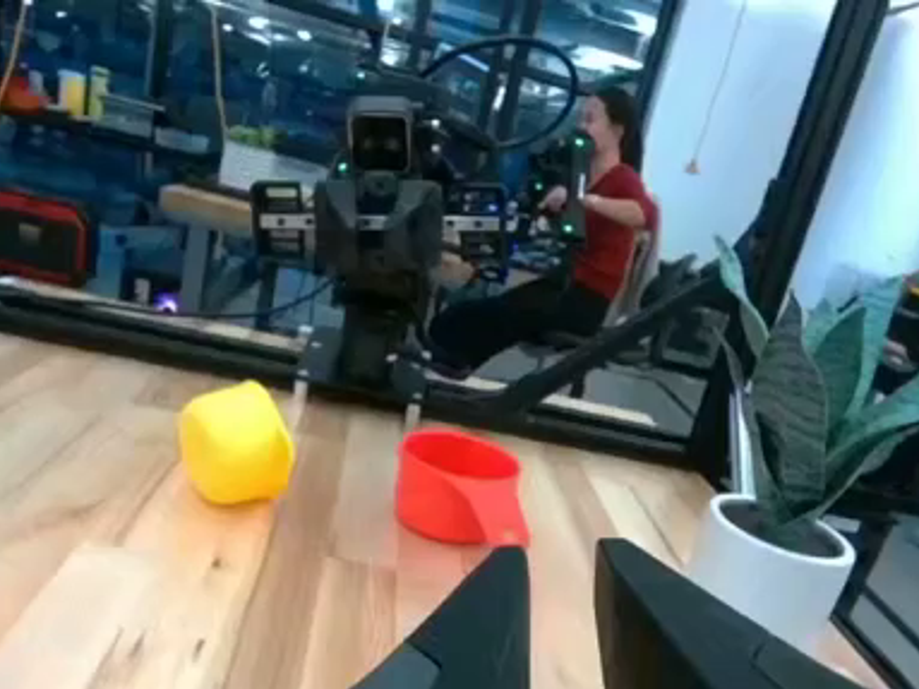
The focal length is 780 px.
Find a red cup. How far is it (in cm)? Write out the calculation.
Position in the image: (457, 488)
Opposite edges: (397, 487), (517, 487)
Size in pixels = 517 - 397 = 120 px
Actual size ~ 8.3 cm
Depth = focal length * actual size / size in pixels = 780 * 8.3 / 120 = 54.0 cm
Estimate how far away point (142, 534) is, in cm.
44.6
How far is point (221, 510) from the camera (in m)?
0.496
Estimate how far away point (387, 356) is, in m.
0.748
